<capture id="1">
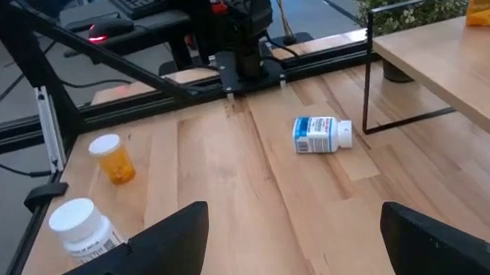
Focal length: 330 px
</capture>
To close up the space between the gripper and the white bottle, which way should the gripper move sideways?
right

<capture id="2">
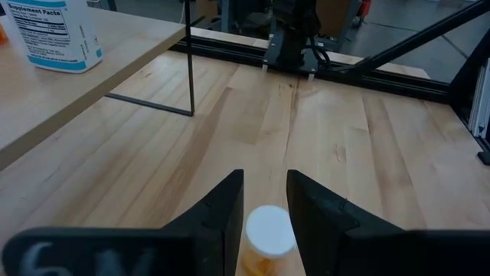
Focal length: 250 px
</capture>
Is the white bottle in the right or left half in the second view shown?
left

